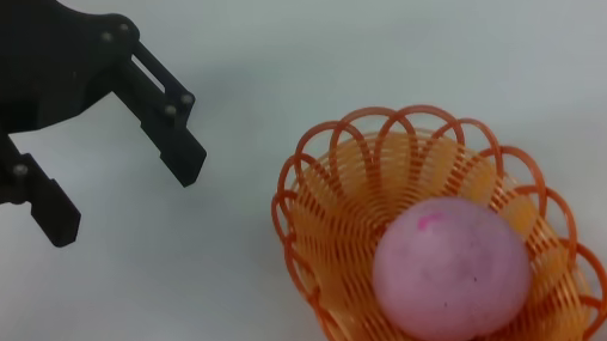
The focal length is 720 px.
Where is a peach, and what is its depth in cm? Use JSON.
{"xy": [451, 269], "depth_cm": 29.8}
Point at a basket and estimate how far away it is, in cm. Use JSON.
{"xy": [327, 207], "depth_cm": 37.8}
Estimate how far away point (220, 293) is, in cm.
37.1
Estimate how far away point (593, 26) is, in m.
0.479
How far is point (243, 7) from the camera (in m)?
0.554
